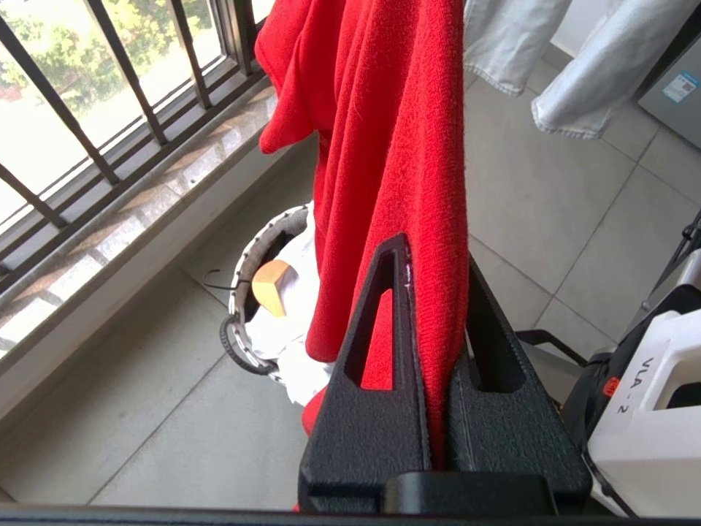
> Compare the depth of the surface at (300, 169) and the surface at (261, 402); which is closer to the camera?
The surface at (261, 402) is the nearer one.
> Where in the image can you see the tiled floor?
(553, 220)
